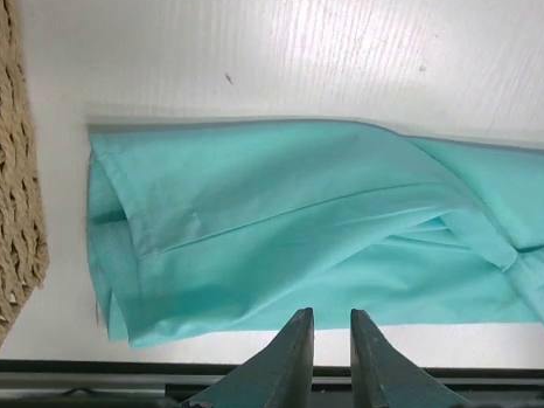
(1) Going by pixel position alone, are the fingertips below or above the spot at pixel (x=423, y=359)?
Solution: In the picture, the fingertips are above the spot at pixel (x=423, y=359).
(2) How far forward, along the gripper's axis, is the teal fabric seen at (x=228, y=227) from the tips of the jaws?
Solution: I'd say 153 mm.
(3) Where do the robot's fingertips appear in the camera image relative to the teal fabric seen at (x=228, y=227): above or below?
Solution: The robot's fingertips appear below the teal fabric seen at (x=228, y=227) in the camera image.
